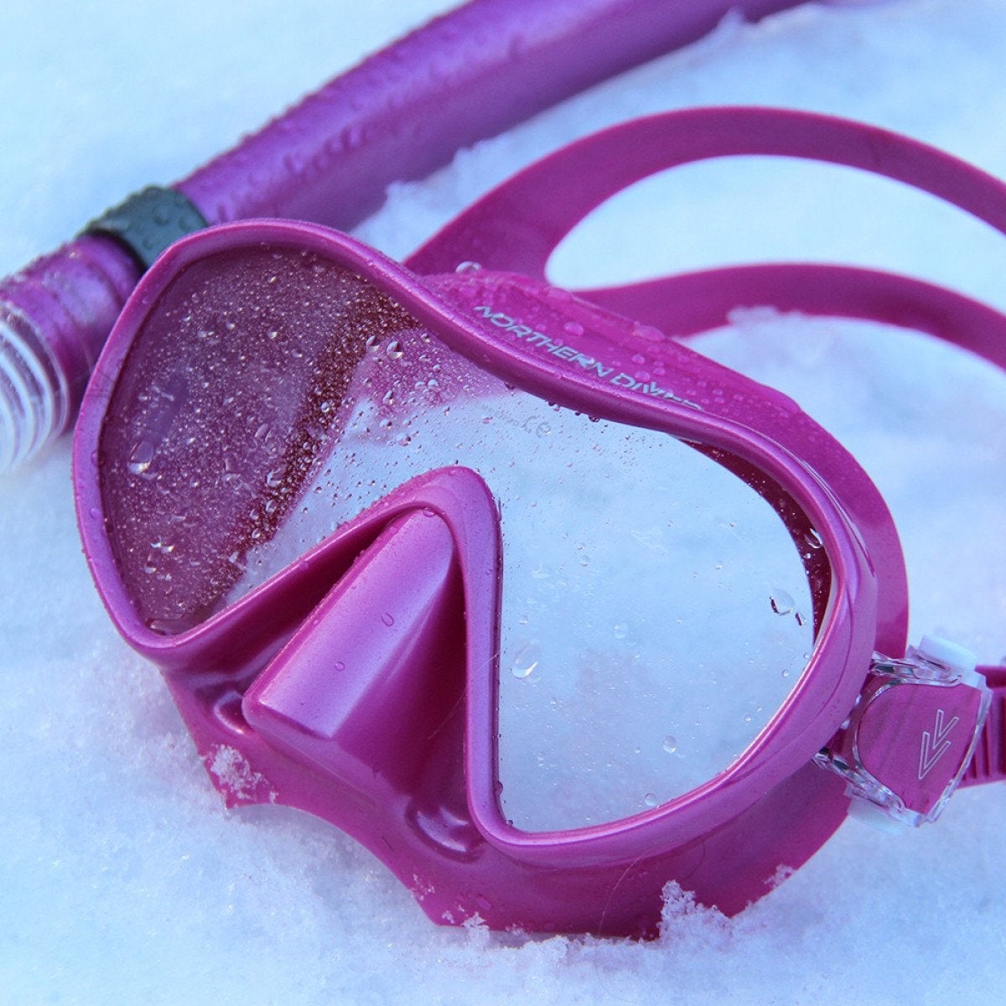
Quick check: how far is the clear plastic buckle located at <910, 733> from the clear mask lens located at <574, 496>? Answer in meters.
0.078 meters
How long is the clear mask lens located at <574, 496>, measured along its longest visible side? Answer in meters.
It measures roughly 0.145 meters.
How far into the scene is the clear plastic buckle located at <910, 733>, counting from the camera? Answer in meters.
The depth is 0.336 meters.
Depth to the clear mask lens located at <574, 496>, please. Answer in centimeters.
The camera is 35.4 centimeters from the clear mask lens located at <574, 496>.
